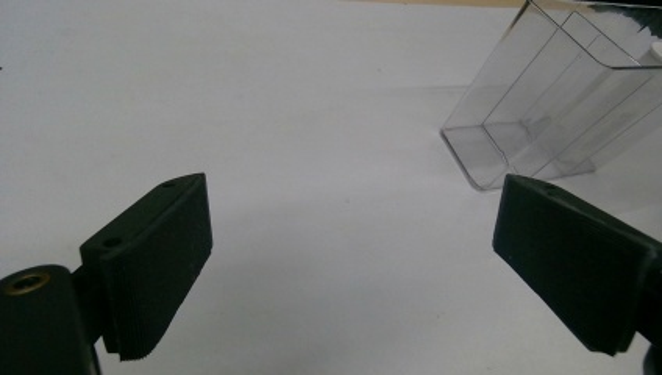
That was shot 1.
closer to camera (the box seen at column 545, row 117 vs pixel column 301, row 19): the box seen at column 545, row 117
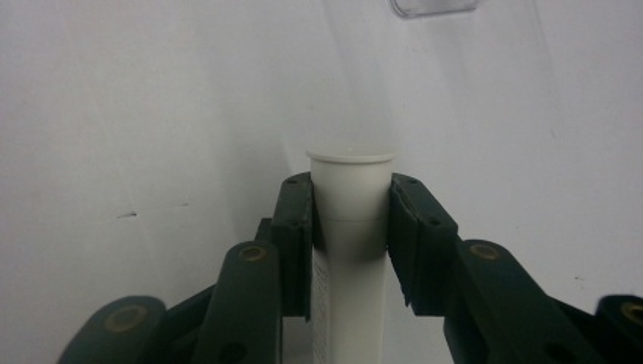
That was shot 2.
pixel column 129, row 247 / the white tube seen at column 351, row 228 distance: 8 centimeters
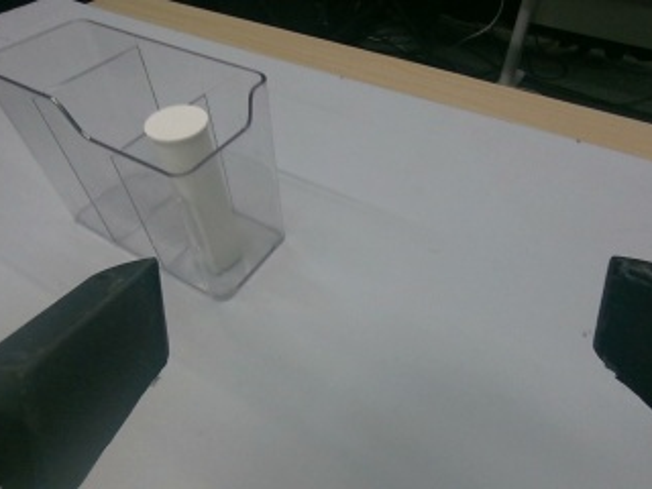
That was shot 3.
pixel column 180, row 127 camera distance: 19 centimeters
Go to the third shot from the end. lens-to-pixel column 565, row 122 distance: 18 centimeters
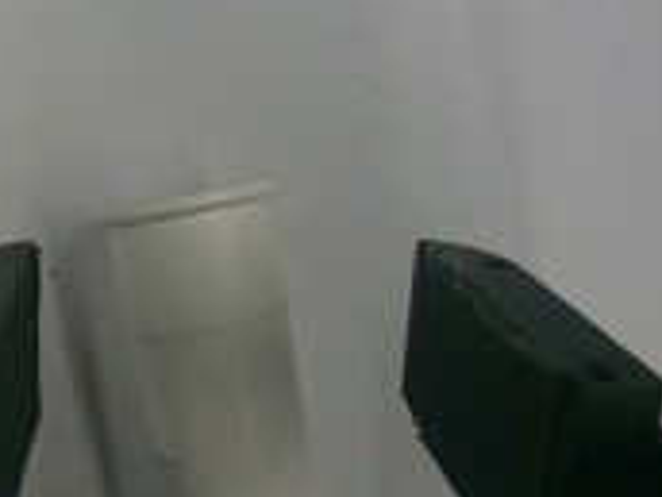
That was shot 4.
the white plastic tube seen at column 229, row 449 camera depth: 11 centimeters
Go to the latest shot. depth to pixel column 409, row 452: 15 centimeters
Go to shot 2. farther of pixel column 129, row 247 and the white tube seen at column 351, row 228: pixel column 129, row 247
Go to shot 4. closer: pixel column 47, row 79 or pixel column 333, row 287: pixel column 47, row 79
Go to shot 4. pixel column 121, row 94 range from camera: 13 centimeters
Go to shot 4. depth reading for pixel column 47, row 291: 13 centimeters
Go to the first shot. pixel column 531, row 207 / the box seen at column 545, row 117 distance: 12 centimeters
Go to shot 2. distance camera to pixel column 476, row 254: 7 centimeters
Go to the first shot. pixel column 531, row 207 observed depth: 9 centimeters
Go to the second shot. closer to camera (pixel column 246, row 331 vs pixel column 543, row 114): pixel column 246, row 331
